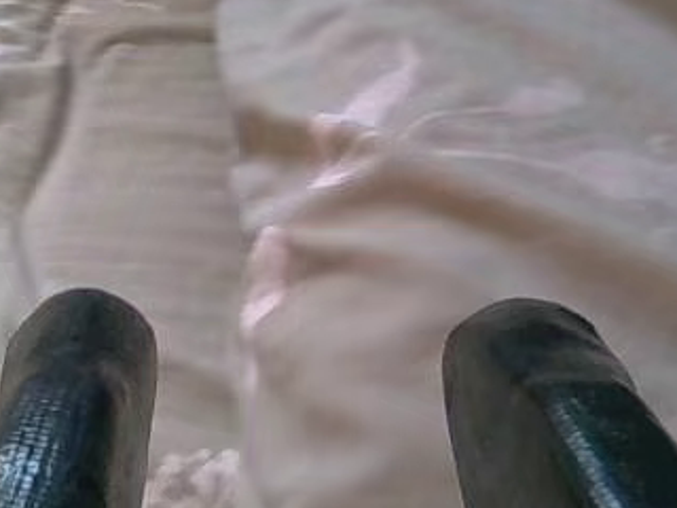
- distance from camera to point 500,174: 0.266 m
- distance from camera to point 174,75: 0.448 m
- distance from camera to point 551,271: 0.243 m
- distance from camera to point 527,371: 0.085 m
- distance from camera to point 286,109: 0.288 m
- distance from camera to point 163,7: 0.479 m
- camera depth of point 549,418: 0.076 m
